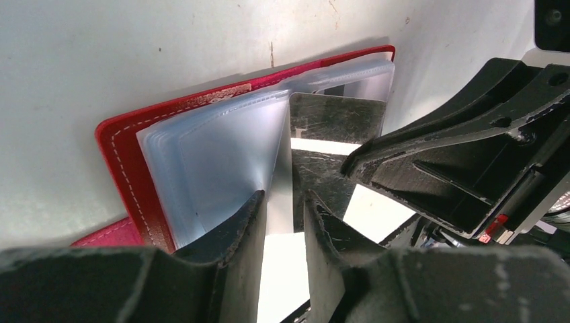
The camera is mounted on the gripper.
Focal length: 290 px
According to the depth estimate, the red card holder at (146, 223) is 113 mm from the camera.
